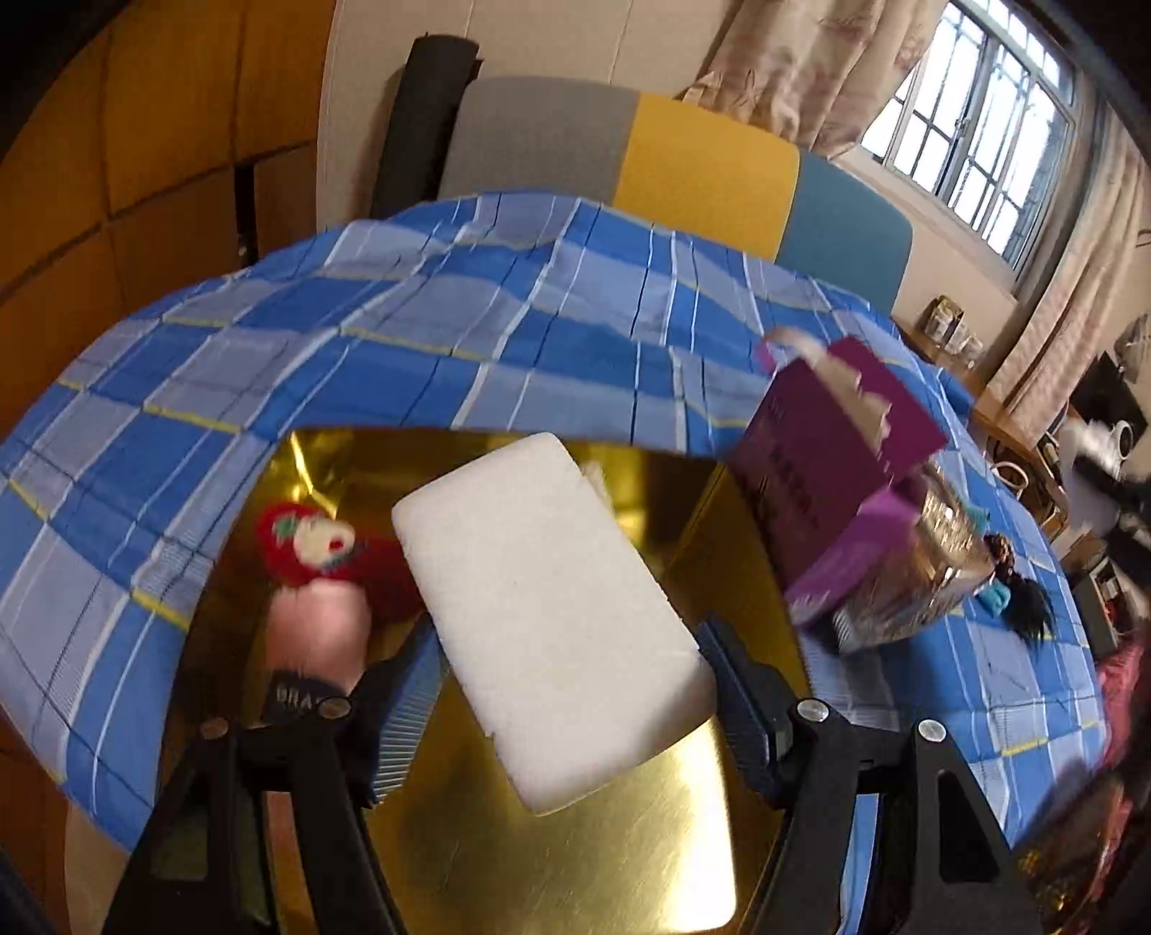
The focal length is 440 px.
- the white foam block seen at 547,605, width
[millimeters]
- 55 millimeters
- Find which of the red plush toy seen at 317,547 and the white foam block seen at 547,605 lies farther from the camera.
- the red plush toy
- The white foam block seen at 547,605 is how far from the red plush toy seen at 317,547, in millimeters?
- 144 millimeters
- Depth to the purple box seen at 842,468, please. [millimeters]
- 179 millimeters
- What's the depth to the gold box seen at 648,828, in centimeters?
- 16.7 centimeters
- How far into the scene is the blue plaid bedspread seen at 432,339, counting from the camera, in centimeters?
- 39.8 centimeters
